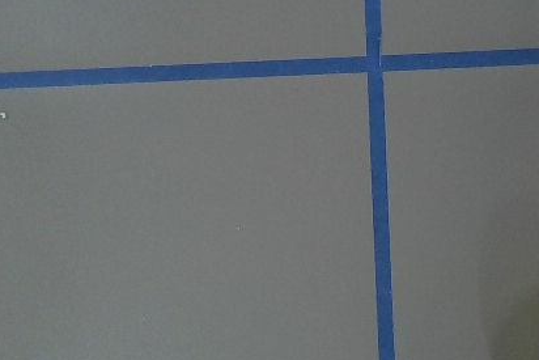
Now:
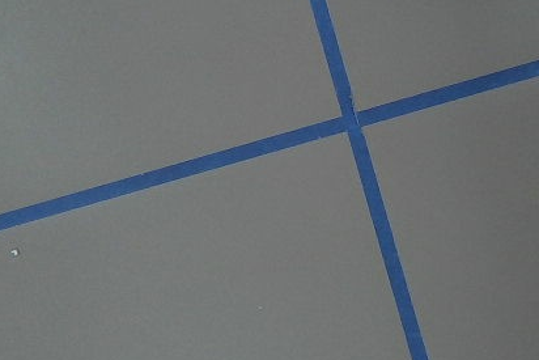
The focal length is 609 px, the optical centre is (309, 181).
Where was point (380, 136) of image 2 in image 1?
[399, 84]
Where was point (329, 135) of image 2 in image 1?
[348, 72]
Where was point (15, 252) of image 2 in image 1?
[3, 114]
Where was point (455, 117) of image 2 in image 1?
[479, 84]
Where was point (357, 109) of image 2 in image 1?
[383, 52]
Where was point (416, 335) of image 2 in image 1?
[387, 291]
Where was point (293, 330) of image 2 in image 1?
[266, 258]
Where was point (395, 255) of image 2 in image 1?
[385, 208]
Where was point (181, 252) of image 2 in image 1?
[172, 154]
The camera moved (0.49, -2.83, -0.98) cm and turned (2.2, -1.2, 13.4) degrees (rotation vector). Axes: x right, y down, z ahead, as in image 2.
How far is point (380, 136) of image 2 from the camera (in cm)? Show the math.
In image 1: (399, 84)
Lens distortion: small
Without the rotation = (399, 84) rotated by (-2.2, 1.2, -13.4) degrees = (389, 88)
Shift in y = 88 - 136 = -48 px
Pixels from centre = 88 - 181 = -93 px
Depth = (focal length × move down - pixels from centre × move ahead) / shift = (609 × (-2.83) - (-93) × (-0.98)) / (-48) = (-1723.47 - 91.14) / (-48) = -1814.61 / (-48) = 37.8 cm
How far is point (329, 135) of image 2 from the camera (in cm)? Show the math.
In image 1: (348, 72)
Lens distortion: small
Without the rotation = (348, 72) rotated by (-2.2, 1.2, -13.4) degrees = (337, 88)
Shift in y = 88 - 135 = -47 px
Pixels from centre = 88 - 181 = -93 px
Depth = (focal length × move down - pixels from centre × move ahead) / shift = (609 × (-2.83) - (-93) × (-0.98)) / (-47) = (-1723.47 - 91.14) / (-47) = -1814.61 / (-47) = 38.6 cm
